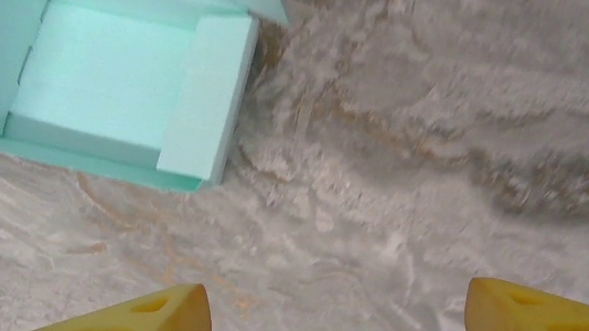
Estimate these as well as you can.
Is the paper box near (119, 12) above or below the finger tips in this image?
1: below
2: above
2: above
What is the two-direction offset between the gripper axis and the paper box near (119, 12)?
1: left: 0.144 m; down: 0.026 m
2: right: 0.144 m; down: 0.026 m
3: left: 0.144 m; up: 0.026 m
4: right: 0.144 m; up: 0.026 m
3: left: 0.144 m; up: 0.026 m
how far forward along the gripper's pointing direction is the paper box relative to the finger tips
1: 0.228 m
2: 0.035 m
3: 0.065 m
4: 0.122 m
1: 0.228 m
